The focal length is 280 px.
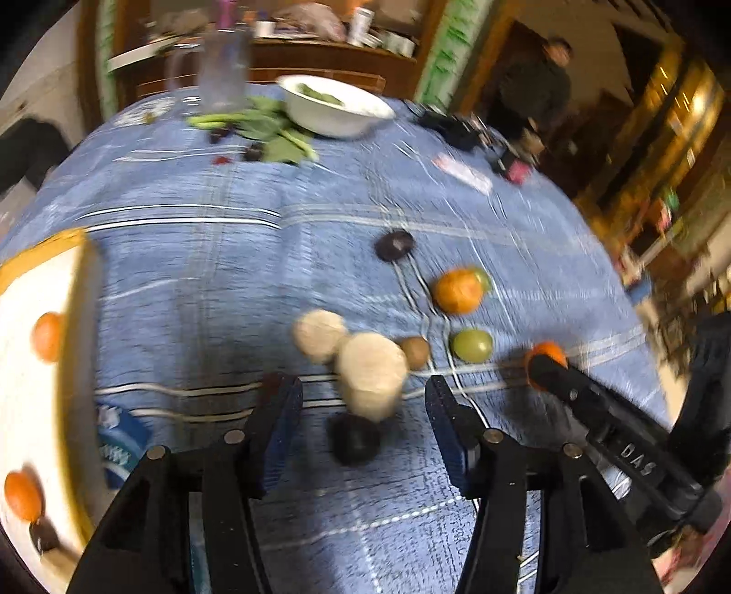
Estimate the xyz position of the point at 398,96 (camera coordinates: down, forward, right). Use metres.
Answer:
(-0.815, 0.855, 0.130)

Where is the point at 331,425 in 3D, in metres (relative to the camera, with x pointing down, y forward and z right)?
(0.062, 0.138, -0.017)

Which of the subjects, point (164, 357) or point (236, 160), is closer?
point (164, 357)

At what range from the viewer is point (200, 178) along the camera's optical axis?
0.643 ft

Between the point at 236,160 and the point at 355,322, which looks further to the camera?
the point at 236,160

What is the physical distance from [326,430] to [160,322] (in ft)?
0.390

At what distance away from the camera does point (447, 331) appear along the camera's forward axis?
187 millimetres

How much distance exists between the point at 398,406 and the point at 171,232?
0.203 meters

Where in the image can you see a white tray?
[28, 402]

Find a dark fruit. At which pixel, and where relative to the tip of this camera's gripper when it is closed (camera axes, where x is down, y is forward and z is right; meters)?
(354, 439), offset (0.027, -0.008, -0.004)

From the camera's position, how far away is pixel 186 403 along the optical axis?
0.401 feet

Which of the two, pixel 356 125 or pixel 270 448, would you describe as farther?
pixel 356 125

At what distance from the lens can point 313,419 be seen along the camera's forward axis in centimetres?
13.7

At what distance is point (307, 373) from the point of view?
15.0cm

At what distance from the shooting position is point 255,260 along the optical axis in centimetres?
18.2

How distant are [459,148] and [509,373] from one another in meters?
0.379

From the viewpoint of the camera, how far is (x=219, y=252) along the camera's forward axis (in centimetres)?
17.8

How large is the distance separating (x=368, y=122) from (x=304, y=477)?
35.3 cm

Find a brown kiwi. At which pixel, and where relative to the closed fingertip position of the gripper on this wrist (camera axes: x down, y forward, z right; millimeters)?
(416, 353), offset (-9, 25, 30)

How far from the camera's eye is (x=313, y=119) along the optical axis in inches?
10.63
